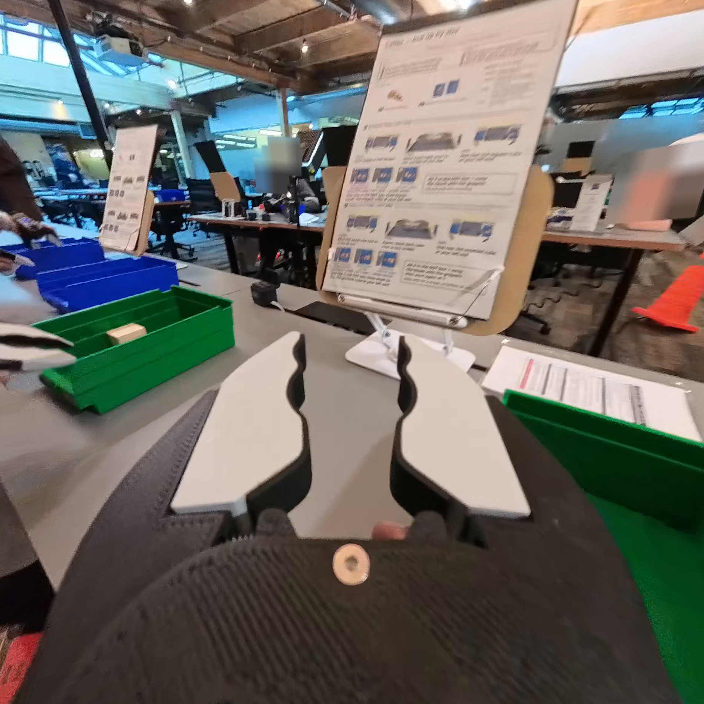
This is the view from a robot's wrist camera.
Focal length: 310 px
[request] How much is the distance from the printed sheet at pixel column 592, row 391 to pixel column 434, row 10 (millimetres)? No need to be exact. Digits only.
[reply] 5449
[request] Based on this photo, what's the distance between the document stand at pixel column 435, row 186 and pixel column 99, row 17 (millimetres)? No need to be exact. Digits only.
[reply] 6908
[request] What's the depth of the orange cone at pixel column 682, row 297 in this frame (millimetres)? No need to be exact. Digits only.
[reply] 2175
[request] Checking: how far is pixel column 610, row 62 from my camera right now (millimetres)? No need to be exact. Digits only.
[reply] 4599
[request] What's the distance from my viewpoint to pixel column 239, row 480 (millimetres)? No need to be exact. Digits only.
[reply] 67
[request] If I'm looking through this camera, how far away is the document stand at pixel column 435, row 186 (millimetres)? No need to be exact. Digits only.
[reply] 456
